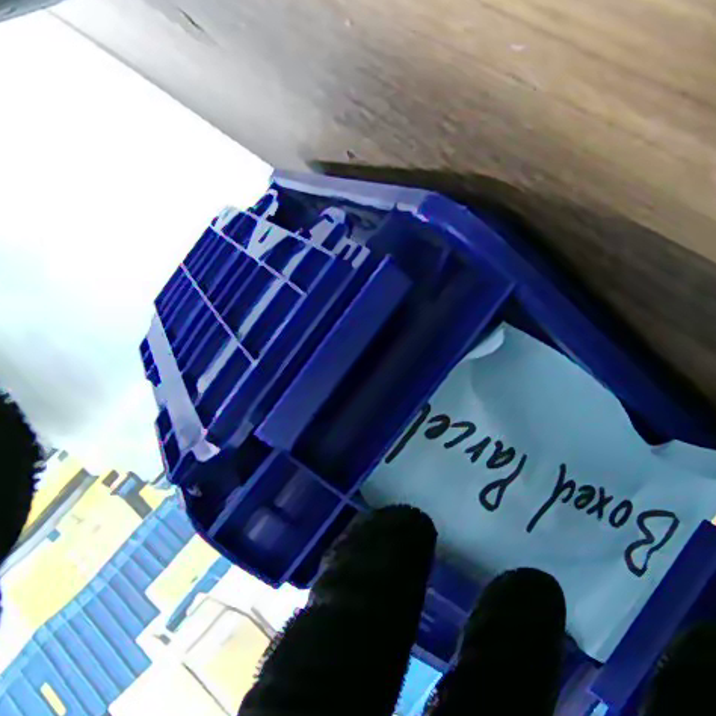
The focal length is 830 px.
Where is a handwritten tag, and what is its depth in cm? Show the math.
Location: (546, 490)
Endpoints: (487, 576), (611, 394)
Apparent span = sqrt((611 - 487)^2 + (576 - 394)^2) = 220 px
True span: about 8.3 cm
Distance from the camera = focal length * true span / apparent span = 830 * 8.3 / 220 = 31.3 cm
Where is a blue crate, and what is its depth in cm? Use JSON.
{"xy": [343, 286], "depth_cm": 26.4}
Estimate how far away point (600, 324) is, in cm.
28.7
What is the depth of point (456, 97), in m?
0.21
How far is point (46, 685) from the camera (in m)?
0.59
